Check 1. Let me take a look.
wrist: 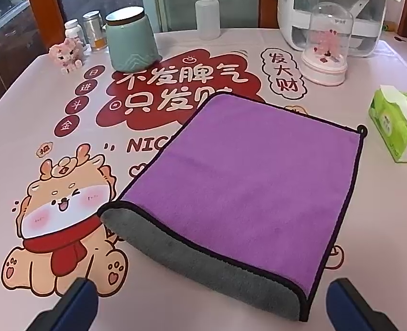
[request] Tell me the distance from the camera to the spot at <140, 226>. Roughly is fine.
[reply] 36 cm.
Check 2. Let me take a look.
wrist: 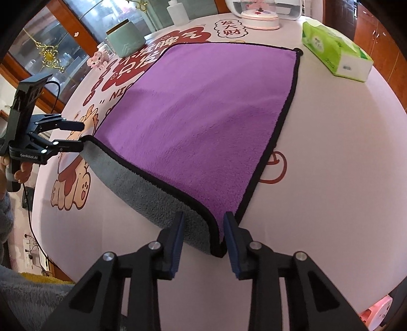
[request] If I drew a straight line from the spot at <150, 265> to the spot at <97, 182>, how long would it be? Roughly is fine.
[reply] 20 cm.
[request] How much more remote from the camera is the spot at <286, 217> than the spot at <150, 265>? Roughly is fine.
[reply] 6 cm.
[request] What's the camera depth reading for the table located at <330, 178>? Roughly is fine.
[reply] 12 cm.
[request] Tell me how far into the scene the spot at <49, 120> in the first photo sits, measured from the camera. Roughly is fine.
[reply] 56 cm.
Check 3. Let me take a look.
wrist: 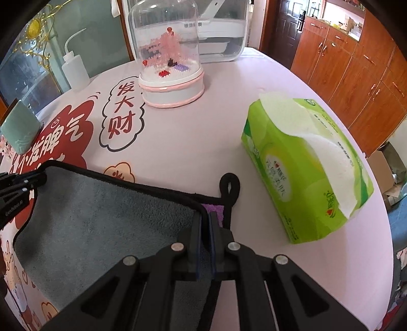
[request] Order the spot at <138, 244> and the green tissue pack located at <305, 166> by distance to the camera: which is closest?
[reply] The green tissue pack located at <305, 166>.
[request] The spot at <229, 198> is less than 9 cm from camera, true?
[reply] No.
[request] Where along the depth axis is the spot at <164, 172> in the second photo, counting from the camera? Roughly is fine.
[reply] 16 cm.
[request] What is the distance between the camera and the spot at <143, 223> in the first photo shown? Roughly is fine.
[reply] 36 cm.
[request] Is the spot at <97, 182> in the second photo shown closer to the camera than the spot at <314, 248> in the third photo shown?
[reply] No.
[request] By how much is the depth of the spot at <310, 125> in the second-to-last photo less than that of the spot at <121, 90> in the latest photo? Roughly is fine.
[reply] 11 cm.
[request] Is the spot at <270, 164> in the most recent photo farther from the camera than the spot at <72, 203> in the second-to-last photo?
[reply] No.
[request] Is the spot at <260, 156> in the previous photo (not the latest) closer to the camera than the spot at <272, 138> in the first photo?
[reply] Yes.
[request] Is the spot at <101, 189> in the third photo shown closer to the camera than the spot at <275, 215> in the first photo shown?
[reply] Yes.
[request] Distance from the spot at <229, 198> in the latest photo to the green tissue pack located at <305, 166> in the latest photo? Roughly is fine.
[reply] 8 cm.
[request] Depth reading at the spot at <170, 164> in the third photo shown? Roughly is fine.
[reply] 17 cm.
